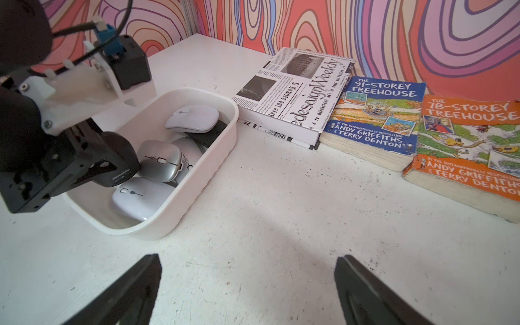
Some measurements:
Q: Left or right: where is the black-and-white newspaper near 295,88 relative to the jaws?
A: right
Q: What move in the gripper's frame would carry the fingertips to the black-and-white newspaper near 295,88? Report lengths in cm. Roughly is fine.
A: 9 cm right, 5 cm up and 33 cm forward
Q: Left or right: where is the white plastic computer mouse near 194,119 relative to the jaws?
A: left
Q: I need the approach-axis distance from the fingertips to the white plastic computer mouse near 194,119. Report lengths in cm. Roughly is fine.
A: about 26 cm
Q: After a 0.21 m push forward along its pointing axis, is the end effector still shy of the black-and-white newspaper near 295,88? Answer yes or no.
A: yes
